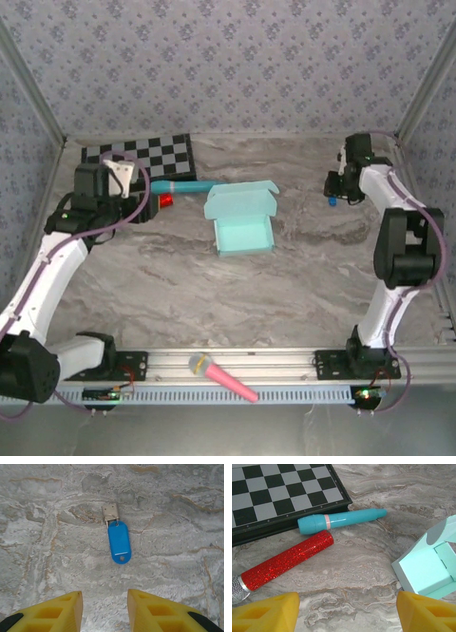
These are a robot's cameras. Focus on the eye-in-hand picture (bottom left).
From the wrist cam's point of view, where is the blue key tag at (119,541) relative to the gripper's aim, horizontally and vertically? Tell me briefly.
Just 0.6 inches right and 0.1 inches up.
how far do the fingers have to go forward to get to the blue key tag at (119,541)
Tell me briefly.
3.1 inches in the pointing direction.
